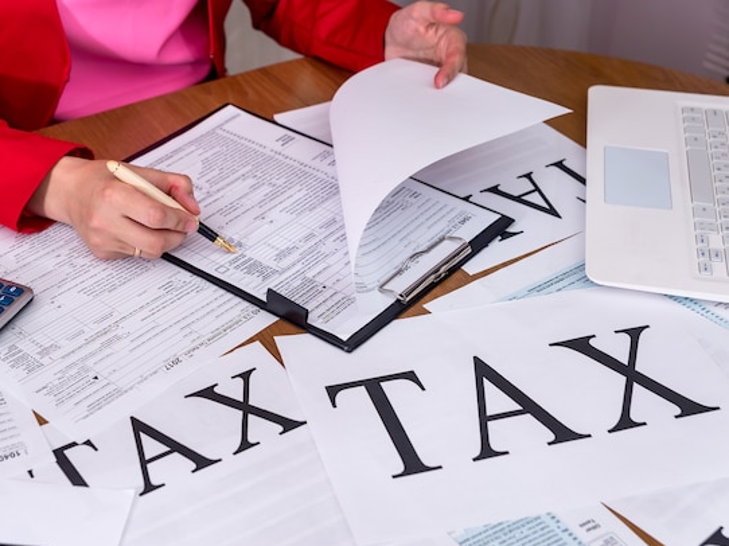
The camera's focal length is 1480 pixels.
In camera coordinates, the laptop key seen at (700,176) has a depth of 1.35 m.
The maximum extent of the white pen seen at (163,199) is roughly 0.14 m.
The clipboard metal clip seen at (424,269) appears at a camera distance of 1.27 m.
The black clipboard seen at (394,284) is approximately 0.24 m in width.
